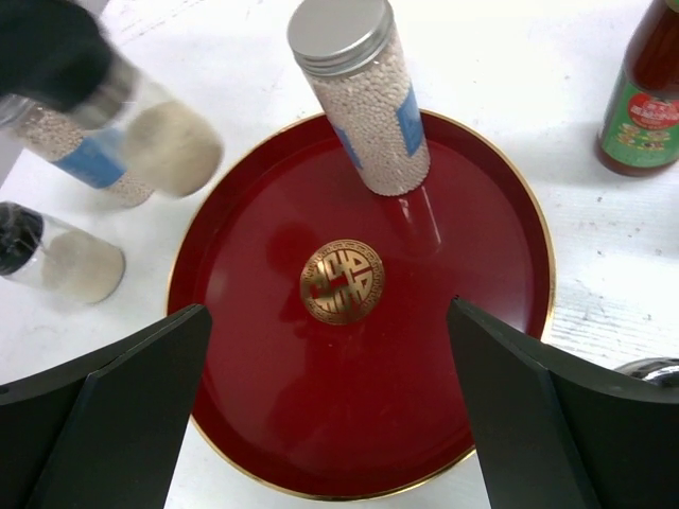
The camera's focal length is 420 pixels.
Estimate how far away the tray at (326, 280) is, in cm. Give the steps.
Actual size ≈ 29.6 cm
Edge pixels: (248, 474), (460, 124)
Size in pixels = √((460 − 248)² + (474 − 124)²) = 409 px
Distance = focal length × actual size / size in pixels = 420 × 29.6 / 409 = 30.4 cm
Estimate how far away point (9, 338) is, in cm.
44.2
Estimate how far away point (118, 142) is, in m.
0.238
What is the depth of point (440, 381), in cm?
28.0
